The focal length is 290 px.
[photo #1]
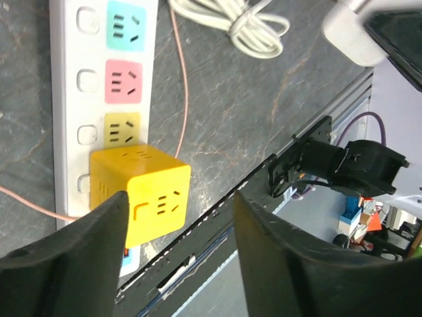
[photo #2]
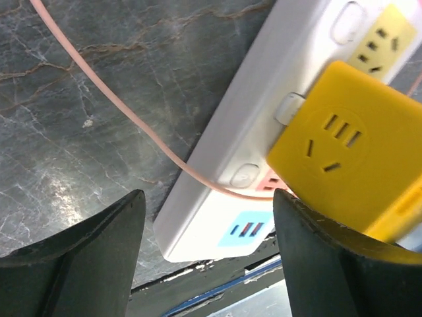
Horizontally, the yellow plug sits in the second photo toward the right.
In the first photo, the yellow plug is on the left.
